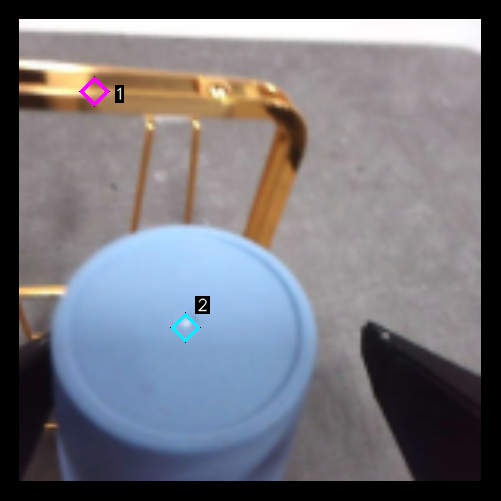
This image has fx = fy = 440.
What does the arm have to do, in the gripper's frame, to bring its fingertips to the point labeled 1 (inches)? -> left by 1.2 inches, up by 2.8 inches, forward by 0.2 inches
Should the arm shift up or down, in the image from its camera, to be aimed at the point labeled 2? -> up
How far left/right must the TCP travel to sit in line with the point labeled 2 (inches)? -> left by 0.3 inches
